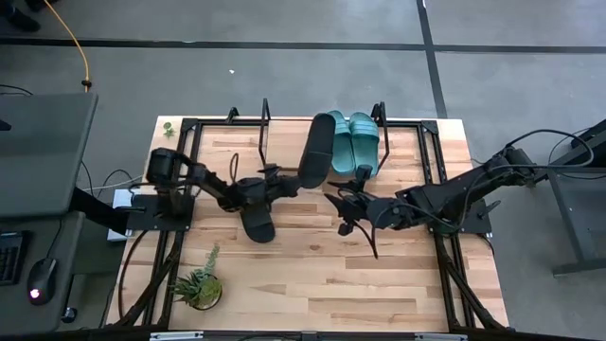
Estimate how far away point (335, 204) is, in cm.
75.9
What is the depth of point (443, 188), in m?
0.659
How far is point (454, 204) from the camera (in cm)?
88.6
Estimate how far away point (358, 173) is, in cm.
70.4
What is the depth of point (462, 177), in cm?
65.6
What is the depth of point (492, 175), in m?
0.640
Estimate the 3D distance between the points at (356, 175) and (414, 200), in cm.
13.8
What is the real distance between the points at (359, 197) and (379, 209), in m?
0.083
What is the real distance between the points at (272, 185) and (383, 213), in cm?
40.4
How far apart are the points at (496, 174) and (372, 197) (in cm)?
26.3
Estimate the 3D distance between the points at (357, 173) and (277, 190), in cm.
29.9
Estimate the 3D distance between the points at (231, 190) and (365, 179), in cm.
39.4
